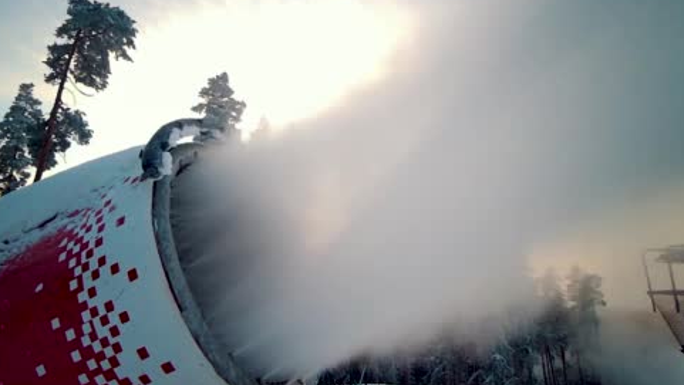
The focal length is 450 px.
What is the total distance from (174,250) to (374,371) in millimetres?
65038

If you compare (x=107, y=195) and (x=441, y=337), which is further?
(x=441, y=337)

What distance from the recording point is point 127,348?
2059mm

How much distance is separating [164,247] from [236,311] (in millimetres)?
669

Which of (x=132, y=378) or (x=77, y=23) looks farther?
(x=77, y=23)

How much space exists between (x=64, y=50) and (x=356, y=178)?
23633 millimetres

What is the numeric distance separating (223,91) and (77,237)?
3009cm

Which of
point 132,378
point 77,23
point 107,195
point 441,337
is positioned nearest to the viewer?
point 132,378

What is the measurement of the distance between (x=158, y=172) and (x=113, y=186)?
22.6 inches

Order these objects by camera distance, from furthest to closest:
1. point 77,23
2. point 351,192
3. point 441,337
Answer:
point 441,337, point 77,23, point 351,192

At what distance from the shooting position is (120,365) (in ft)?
6.84

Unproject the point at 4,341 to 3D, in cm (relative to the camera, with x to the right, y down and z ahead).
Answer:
(-180, 80, 230)

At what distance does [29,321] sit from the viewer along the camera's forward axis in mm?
2273

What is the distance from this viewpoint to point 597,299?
7876 centimetres

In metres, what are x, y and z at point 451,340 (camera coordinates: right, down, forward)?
(15.27, 20.87, 66.20)

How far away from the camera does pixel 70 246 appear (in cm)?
241

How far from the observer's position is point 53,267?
2368mm

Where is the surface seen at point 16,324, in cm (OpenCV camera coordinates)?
(-174, 71, 230)

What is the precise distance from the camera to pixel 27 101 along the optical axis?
3089 centimetres

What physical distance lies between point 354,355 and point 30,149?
25174 millimetres

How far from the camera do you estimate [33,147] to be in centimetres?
2213

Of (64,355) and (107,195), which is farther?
(107,195)

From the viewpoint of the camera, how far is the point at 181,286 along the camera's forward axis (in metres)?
2.00
